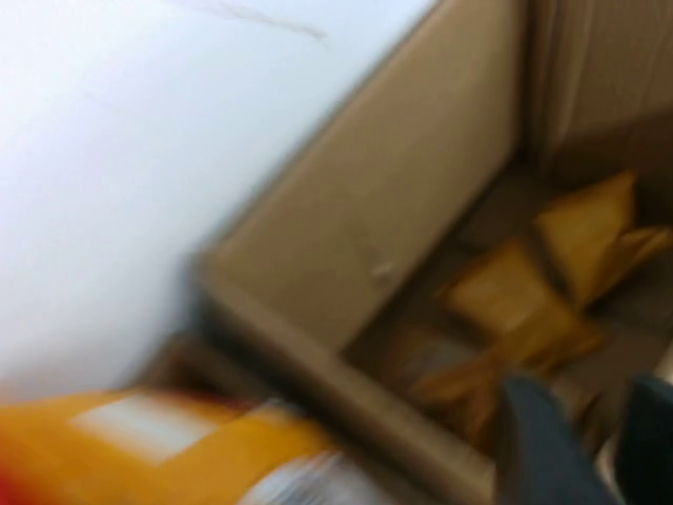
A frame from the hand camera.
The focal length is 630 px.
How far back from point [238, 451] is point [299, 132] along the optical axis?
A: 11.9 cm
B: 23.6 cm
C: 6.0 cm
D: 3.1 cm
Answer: A
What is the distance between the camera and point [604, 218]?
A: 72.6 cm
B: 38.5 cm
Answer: B
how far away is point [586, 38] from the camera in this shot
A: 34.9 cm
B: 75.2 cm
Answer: A
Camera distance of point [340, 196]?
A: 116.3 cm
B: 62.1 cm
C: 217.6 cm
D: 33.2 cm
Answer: D
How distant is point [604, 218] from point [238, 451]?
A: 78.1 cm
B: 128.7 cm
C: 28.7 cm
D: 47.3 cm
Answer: C
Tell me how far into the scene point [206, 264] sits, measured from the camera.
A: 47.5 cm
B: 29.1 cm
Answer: B
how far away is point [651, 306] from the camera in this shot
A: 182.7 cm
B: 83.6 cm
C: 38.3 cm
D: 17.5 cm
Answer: C
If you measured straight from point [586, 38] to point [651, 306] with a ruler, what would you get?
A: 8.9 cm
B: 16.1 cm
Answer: B
